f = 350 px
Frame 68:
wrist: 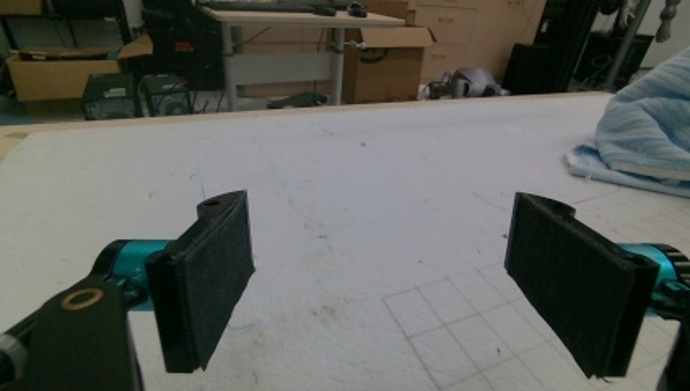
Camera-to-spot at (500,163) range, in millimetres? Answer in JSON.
{"answer_mm": 310}

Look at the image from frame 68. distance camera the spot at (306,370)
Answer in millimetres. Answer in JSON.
{"answer_mm": 134}

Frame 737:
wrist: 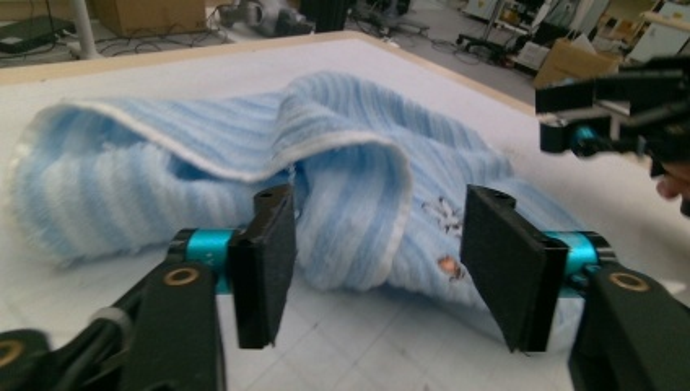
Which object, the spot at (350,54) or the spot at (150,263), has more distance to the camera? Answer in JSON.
{"answer": "spot at (350,54)"}

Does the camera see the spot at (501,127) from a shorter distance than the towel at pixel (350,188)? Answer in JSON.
{"answer": false}

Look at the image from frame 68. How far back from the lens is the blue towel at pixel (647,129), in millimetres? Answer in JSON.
{"answer_mm": 290}

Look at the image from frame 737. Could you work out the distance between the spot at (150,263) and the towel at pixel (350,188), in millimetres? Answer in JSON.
{"answer_mm": 100}

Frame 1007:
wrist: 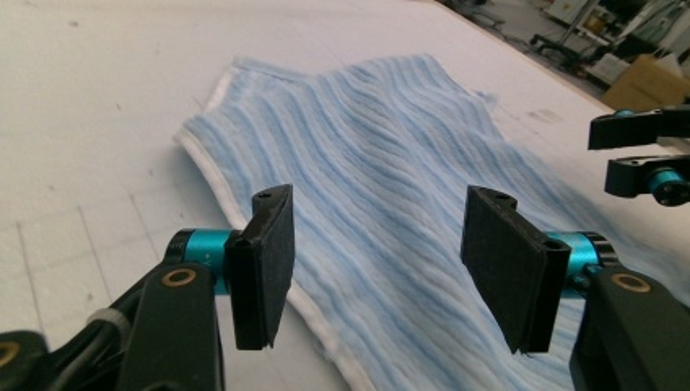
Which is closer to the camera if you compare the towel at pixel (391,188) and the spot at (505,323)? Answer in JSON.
{"answer": "spot at (505,323)"}

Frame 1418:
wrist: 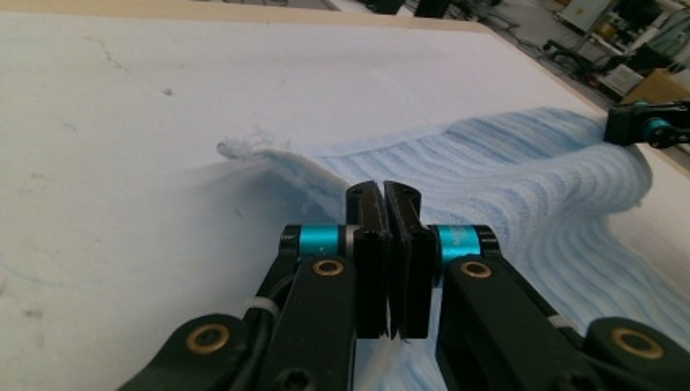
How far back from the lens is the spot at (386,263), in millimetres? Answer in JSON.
{"answer_mm": 80}

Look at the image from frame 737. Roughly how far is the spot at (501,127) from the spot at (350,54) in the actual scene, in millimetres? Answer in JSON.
{"answer_mm": 215}

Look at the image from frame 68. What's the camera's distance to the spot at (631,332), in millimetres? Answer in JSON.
{"answer_mm": 61}

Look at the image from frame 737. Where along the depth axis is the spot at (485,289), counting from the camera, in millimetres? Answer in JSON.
{"answer_mm": 87}

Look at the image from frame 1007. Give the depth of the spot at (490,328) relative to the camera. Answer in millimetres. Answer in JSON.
{"answer_mm": 154}

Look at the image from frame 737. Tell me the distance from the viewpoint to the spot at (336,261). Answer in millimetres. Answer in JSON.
{"answer_mm": 156}

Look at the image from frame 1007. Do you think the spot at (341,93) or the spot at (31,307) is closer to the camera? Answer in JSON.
{"answer": "spot at (31,307)"}

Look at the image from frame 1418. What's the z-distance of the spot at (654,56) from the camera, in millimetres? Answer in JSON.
{"answer_mm": 2751}

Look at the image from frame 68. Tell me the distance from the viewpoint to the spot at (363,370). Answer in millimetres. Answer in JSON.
{"answer_mm": 136}

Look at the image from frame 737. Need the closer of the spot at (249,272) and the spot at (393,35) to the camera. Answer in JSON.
{"answer": "spot at (249,272)"}

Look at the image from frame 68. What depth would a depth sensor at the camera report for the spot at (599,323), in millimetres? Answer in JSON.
{"answer_mm": 65}

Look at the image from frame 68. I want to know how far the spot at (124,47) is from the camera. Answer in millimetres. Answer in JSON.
{"answer_mm": 2076}

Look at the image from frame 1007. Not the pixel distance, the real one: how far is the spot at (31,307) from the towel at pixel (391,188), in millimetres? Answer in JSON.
{"answer_mm": 160}

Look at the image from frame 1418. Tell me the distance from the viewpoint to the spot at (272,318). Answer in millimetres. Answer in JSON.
{"answer_mm": 64}

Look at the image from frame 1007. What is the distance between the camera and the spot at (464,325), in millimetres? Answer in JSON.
{"answer_mm": 147}

